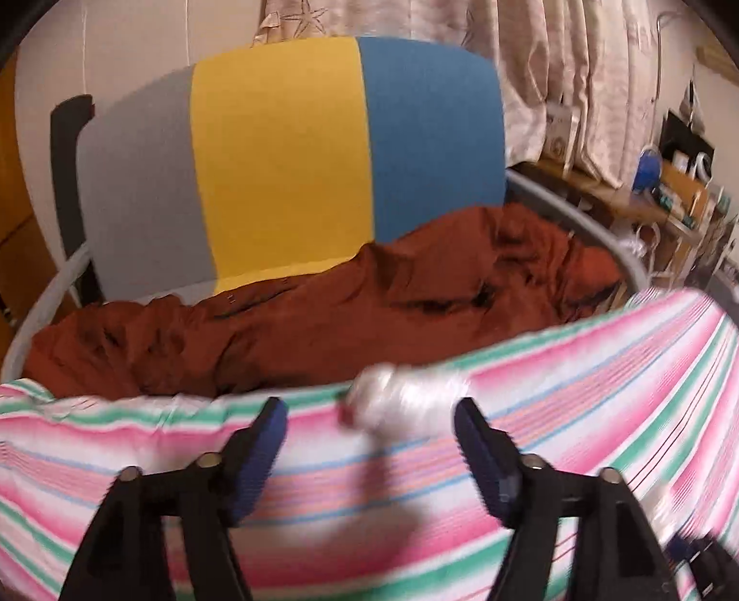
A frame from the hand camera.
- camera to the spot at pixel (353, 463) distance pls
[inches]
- About 6.1 in from the camera.
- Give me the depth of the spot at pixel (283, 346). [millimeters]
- Depth: 196 mm.
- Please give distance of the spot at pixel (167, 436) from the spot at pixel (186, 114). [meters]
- I get 0.639 m.
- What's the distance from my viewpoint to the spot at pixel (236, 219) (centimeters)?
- 58.7 cm.
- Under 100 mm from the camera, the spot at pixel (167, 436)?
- No
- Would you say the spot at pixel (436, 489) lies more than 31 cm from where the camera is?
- No
